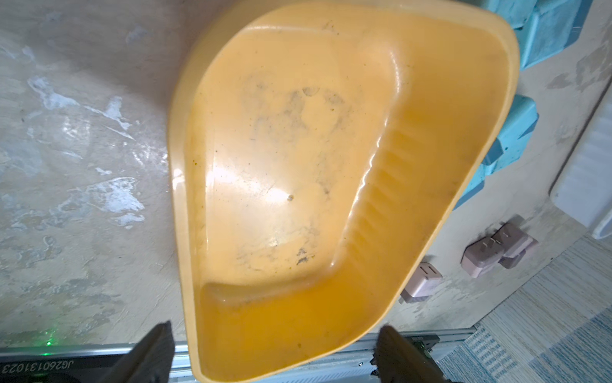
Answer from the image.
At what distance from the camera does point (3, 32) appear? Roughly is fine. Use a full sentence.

The camera depth at point (3, 32) is 92 millimetres.

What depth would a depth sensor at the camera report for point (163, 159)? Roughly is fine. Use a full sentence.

The depth of point (163, 159) is 144 millimetres.

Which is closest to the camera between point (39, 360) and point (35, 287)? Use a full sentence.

Checking point (39, 360) against point (35, 287), the one with less depth is point (35, 287).

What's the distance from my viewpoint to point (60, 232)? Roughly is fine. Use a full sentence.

Seen from the camera, point (60, 232) lies at a depth of 141 millimetres.

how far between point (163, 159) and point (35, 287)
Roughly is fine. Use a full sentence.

The estimated distance from point (35, 287) to point (163, 159) is 122 millimetres.

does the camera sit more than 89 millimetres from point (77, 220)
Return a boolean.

true

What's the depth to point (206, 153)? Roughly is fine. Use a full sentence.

From where the picture was taken, point (206, 153) is about 151 millimetres away.

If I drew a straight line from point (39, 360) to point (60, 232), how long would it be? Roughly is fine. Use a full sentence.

Point (39, 360) and point (60, 232) are 127 millimetres apart.

